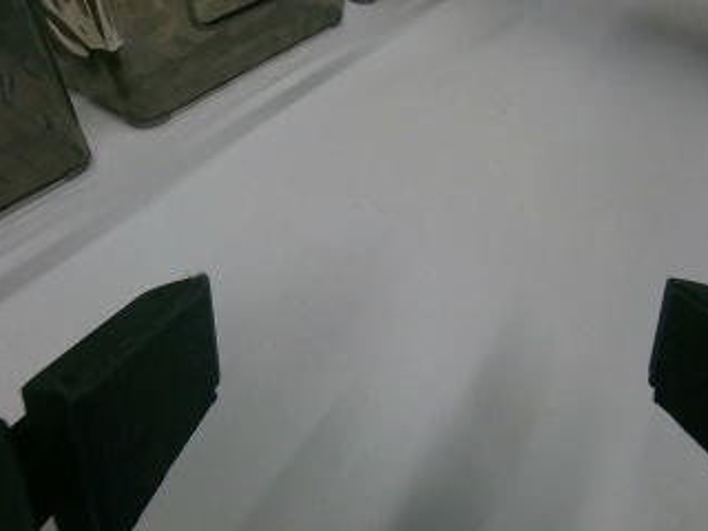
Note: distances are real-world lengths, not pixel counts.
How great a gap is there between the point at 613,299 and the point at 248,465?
0.462 feet

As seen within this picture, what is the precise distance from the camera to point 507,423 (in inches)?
5.61

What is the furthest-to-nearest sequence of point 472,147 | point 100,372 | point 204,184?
point 472,147 > point 204,184 > point 100,372

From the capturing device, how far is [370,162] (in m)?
0.213

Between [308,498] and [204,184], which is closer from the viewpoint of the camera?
[308,498]

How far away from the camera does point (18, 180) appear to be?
17.1 cm

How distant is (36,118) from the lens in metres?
0.165

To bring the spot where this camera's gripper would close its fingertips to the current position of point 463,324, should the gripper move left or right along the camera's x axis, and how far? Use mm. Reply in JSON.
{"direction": "right", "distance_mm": 19}

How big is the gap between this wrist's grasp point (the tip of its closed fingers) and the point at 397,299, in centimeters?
5.6

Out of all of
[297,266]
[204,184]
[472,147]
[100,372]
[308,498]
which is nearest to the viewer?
[100,372]

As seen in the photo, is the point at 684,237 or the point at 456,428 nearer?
the point at 456,428

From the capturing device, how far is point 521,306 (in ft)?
0.558

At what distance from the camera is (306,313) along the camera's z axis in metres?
0.162

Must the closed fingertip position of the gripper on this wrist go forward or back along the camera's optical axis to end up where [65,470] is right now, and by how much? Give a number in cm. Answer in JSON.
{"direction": "back", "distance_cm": 5.1}

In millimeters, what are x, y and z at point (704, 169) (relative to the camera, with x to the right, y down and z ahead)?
(182, -50, 234)

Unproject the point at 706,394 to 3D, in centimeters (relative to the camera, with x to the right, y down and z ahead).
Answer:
(5.4, 2.0, 6.9)

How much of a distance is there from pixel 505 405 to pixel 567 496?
0.097 feet

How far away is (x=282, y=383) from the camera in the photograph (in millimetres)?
145

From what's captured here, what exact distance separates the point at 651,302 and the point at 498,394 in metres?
0.080

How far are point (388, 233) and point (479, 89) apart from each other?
0.124 meters

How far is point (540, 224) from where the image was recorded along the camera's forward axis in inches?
7.79

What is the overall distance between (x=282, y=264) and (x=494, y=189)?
0.101 metres

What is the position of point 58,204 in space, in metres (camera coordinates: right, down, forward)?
(-0.106, -0.022, 0.181)

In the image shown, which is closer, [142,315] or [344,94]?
[142,315]

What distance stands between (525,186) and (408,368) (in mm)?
109

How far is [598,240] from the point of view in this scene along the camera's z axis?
195 millimetres

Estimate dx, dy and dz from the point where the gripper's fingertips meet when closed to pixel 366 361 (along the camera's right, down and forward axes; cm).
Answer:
(-1.5, 2.3, 4.0)
